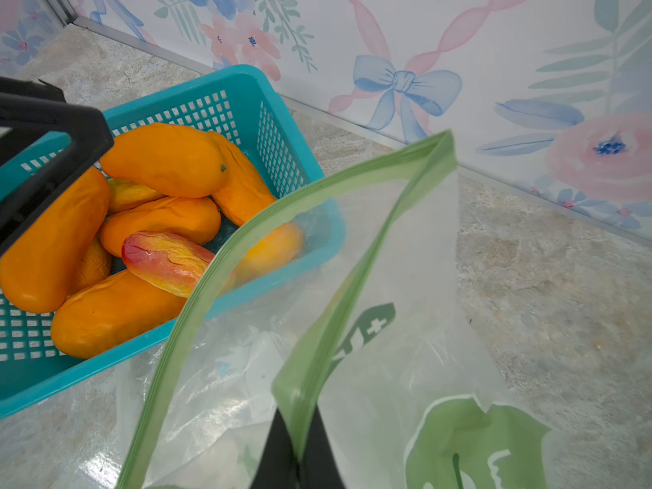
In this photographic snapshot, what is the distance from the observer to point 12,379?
218mm

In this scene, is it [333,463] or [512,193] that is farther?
[512,193]

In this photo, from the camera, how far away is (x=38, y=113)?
0.095 meters

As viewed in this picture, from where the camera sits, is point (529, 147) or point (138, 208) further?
point (529, 147)

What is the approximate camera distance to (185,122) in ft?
1.136

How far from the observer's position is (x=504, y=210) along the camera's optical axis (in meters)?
0.432

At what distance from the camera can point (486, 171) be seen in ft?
1.502

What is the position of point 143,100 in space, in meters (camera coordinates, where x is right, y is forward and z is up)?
(-0.222, 0.312, 0.163)

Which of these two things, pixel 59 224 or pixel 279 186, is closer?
pixel 59 224

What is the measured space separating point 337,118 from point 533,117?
26.5cm

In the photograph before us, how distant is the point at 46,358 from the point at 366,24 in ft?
1.664

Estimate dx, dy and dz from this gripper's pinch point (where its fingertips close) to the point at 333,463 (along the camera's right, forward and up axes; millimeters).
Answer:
(10, -32, 4)

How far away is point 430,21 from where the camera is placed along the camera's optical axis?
0.325 meters

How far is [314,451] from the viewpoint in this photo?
6.6cm

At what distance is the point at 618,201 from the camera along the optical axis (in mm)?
415

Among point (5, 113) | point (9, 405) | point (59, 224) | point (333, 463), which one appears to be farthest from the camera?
point (59, 224)

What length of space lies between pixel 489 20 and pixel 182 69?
0.467 metres

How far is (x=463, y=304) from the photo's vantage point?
0.376 meters

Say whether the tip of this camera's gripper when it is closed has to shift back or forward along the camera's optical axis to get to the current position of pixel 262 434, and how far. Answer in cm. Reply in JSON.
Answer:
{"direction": "forward", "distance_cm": 18.9}

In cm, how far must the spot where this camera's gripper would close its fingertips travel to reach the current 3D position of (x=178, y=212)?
28.0

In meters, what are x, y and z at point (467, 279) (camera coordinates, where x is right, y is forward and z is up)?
(0.188, 0.388, -0.044)

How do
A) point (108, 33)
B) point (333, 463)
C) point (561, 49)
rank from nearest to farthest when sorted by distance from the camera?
1. point (333, 463)
2. point (561, 49)
3. point (108, 33)

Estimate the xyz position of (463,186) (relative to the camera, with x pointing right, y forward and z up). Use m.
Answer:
(0.207, 0.440, 0.082)

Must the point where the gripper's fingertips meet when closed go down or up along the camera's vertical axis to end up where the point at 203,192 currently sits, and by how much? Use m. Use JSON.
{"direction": "up", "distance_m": 0.105}

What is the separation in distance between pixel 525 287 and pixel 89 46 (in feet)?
2.684

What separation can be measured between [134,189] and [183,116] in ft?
0.356

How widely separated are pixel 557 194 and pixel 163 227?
0.552 meters
